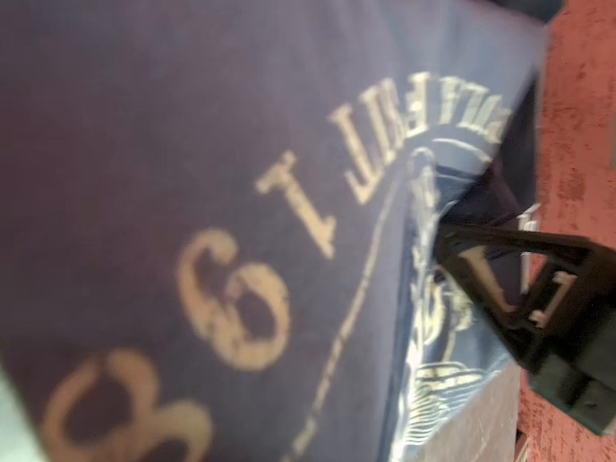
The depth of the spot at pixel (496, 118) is 19 centimeters.
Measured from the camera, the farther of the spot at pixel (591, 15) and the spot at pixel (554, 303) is the spot at pixel (591, 15).
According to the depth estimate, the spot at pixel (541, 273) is 18 centimeters from the camera.
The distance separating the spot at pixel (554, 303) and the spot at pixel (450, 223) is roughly 6 centimeters.
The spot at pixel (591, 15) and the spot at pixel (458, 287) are 48 centimeters apart.
